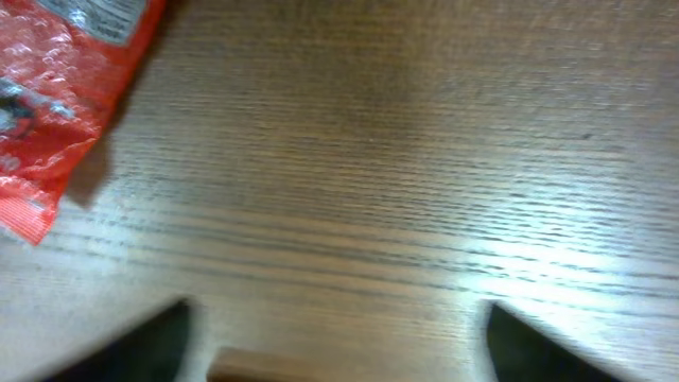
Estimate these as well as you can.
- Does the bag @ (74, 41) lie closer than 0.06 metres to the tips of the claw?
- No.
